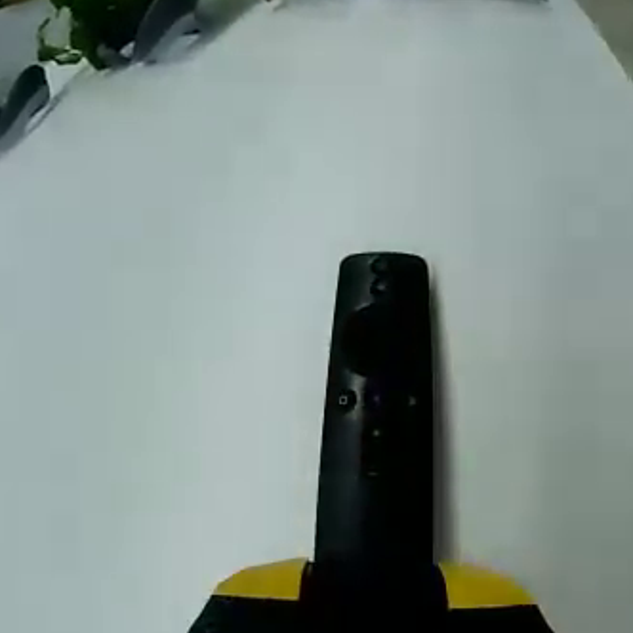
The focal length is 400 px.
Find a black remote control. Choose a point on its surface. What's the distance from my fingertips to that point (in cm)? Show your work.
Where the fingertips would meet: pixel (368, 516), depth: about 12.4 cm
Black remote control: pixel (374, 578), depth: about 10.2 cm
Forward = object depth - fingertip depth = 10.2 - 12.4 = -2.2 cm
Right of the fingertips: about 0.2 cm
Down from the fingertips: about 1.0 cm
Straight-line distance = sqrt(forward^2 + right^2 + down^2) = sqrt((-2.2)^2 + 0.2^2 + 1.0^2) = 2.4 cm
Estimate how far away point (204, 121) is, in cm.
24.4
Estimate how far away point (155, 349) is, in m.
0.175
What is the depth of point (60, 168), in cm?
26.2
